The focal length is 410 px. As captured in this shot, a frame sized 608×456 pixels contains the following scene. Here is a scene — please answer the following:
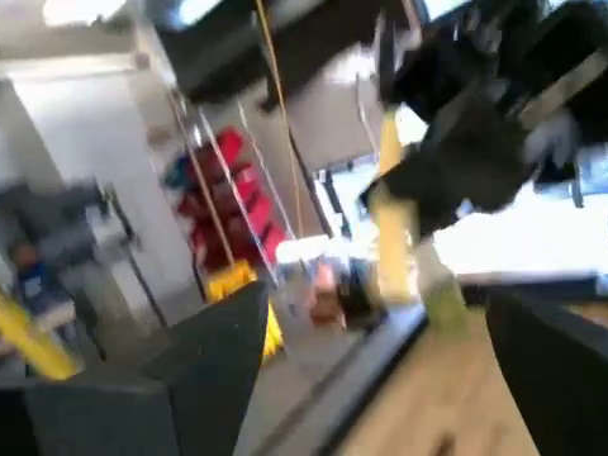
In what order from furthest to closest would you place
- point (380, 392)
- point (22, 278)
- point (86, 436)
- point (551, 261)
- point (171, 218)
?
point (171, 218) > point (22, 278) > point (551, 261) > point (380, 392) > point (86, 436)

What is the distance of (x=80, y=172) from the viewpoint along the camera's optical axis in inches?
147.96

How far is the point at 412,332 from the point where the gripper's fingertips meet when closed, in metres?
0.714

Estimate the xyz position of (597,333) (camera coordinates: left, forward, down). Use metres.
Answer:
(-0.054, 0.070, 0.020)

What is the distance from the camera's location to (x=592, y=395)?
6.3 centimetres

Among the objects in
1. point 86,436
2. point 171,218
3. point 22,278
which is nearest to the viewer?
point 86,436

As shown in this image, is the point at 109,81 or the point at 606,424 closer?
the point at 606,424

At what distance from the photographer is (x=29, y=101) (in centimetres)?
358.5

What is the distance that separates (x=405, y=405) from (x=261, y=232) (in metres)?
3.509

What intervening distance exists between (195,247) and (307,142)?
1.526 m

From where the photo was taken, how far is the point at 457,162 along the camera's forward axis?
21.1 cm

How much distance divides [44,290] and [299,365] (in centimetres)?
216.5

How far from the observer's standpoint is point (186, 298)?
165.68 inches

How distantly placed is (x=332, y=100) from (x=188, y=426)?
396.3cm

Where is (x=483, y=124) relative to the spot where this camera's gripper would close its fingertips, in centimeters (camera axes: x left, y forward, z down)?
(-7.4, 10.0, -7.5)

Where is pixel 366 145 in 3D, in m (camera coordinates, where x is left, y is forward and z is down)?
(-0.601, 3.860, -0.786)

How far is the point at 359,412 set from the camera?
2.089 ft

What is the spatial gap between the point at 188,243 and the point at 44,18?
2.160 meters

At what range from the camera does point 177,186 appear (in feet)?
13.440

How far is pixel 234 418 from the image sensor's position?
0.083 meters

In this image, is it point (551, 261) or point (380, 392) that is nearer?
point (380, 392)

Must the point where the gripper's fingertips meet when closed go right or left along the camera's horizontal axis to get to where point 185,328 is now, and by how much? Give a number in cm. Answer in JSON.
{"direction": "left", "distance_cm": 4.2}

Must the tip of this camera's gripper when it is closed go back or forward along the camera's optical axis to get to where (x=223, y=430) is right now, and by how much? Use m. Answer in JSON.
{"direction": "back", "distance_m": 0.030}

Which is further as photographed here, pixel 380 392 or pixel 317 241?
pixel 317 241

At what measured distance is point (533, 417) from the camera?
0.080 metres

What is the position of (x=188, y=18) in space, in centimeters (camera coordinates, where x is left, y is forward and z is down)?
(93.5, 344.0, -170.8)

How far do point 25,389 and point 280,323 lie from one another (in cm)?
343.5
